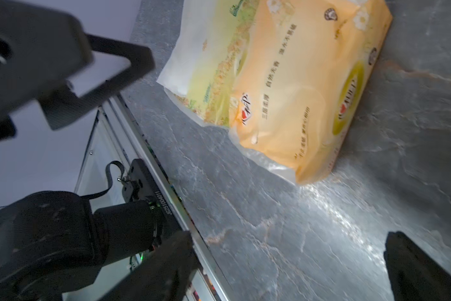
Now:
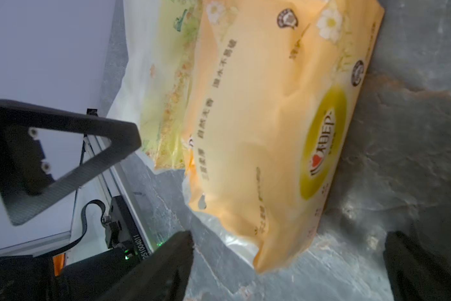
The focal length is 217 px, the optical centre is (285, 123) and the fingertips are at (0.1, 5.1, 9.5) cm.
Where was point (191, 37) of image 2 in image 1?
[245, 21]
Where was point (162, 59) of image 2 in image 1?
[216, 36]
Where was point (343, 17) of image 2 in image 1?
[369, 17]
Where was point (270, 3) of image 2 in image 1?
[320, 3]
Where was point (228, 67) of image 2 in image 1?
[290, 42]
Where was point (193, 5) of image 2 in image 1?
out of view
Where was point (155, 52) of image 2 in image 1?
[209, 30]
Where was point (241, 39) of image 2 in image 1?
[299, 24]
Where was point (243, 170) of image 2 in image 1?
[297, 109]
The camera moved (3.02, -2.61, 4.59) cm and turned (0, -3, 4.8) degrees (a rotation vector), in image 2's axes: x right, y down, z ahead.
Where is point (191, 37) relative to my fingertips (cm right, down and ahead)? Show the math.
In image 1: (245, 21)
Lens distortion: small
Without the rotation = (245, 21) rotated by (0, 3, -4.8) degrees = (248, 25)
Shift in x = 248 − 191 = 57 px
Pixels from centre = 248 − 285 = -37 px
Depth = (focal length × move right − pixels from centre × move ahead) / shift = (217 × 3.02 − (-37) × 4.59) / 57 = (655.34 − (-169.83)) / 57 = 825.17 / 57 = 14.5 cm
Right of the camera ≈ -6.3 cm
Down from the camera ≈ -5.4 cm
Offset = (right, down, depth) − fingertips = (-6.3, -5.4, 14.5) − (0.1, 5.1, 9.5) = (-6.4, -10.5, 5.0) cm
Between the fingers? no
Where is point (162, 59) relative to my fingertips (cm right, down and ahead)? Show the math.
In image 1: (216, 36)
Lens distortion: small
Without the rotation = (216, 36) rotated by (0, 3, -4.8) degrees = (221, 43)
Shift in x = 221 − 162 = 59 px
Pixels from centre = 221 − 285 = -64 px
Depth = (focal length × move right − pixels from centre × move ahead) / shift = (217 × 3.02 − (-64) × 4.59) / 59 = (655.34 − (-293.76)) / 59 = 949.1 / 59 = 16.1 cm
Right of the camera ≈ -9.1 cm
Down from the camera ≈ -4.4 cm
Offset = (right, down, depth) − fingertips = (-9.1, -4.4, 16.1) − (0.1, 5.1, 9.5) = (-9.2, -9.5, 6.6) cm
Between the fingers? no
